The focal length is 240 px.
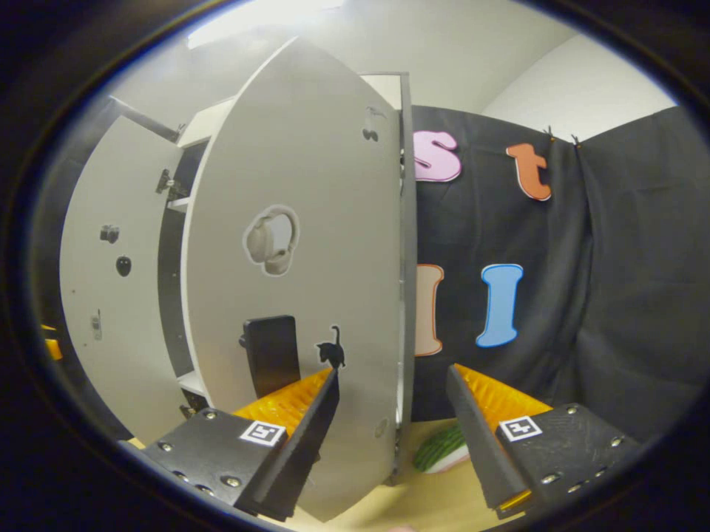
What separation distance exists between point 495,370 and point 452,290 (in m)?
0.39

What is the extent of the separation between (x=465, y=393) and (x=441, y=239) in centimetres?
63.2

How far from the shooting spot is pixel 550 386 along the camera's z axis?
61.6cm

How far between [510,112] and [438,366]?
2.08 meters

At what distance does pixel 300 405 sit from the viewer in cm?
9.5

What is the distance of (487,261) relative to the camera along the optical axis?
655mm

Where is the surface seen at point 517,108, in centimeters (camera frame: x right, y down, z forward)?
(116.5, -141.6, 110.0)

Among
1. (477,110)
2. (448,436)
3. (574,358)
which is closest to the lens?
(448,436)

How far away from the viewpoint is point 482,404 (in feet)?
0.26

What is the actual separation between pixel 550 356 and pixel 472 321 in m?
0.43

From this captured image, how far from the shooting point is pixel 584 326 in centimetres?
56.9

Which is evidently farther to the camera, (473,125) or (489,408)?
(473,125)

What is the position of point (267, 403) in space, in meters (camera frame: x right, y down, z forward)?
(-0.046, 0.075, 0.093)

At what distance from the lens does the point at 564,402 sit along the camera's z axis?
547 mm

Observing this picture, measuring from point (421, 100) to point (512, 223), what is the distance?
1953 mm

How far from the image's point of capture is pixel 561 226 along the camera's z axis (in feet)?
2.02

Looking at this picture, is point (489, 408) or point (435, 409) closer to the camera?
point (489, 408)

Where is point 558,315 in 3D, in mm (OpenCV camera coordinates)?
(726, 202, 609)

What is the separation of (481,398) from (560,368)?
101.6cm

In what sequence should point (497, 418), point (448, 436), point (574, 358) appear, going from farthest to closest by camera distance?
point (574, 358) → point (448, 436) → point (497, 418)

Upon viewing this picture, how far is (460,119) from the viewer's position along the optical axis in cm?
69.3

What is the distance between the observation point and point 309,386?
0.12 metres

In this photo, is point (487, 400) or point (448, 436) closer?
point (487, 400)
